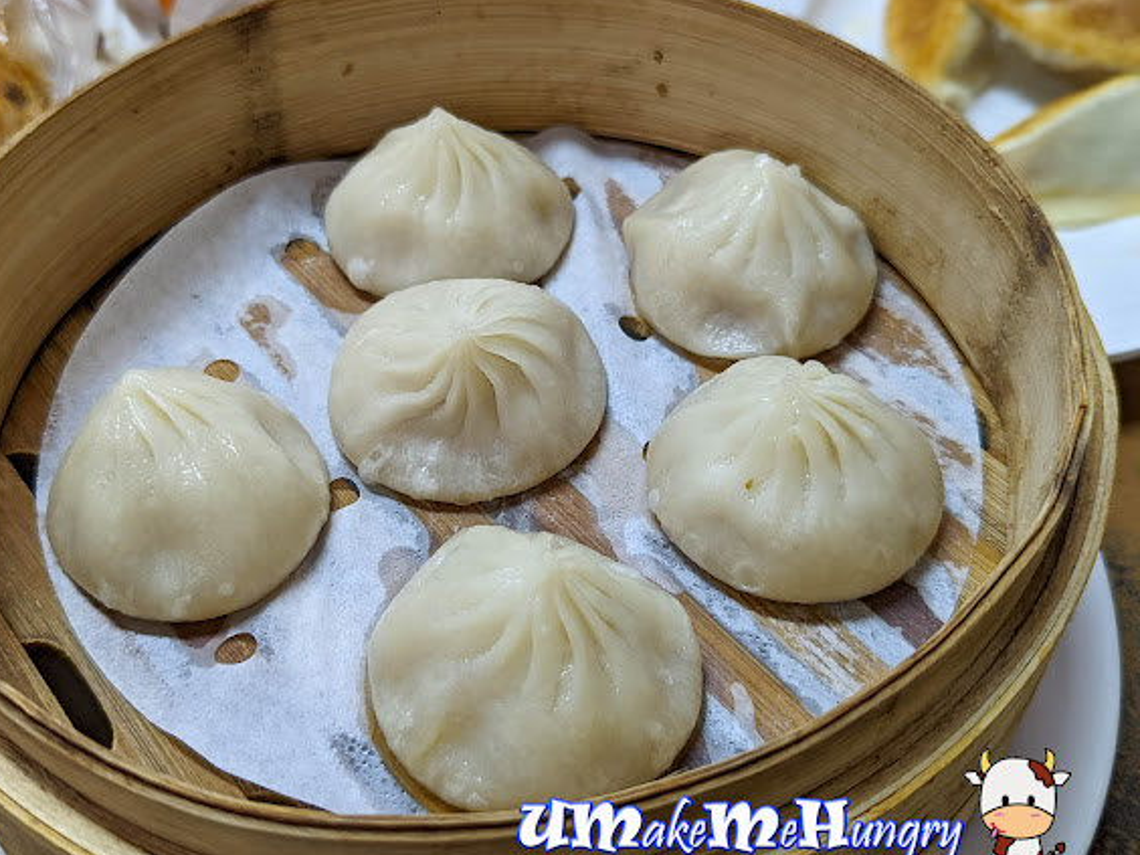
Q1. width check, the dumpling wrapper seen at x=530, y=672 vs 3 centimetres: is it wider
(Y/N)
A1. Y

Q2. Estimate the physical length of the white paper liner from the picture. Write numbers in words.
A2. eighteen centimetres

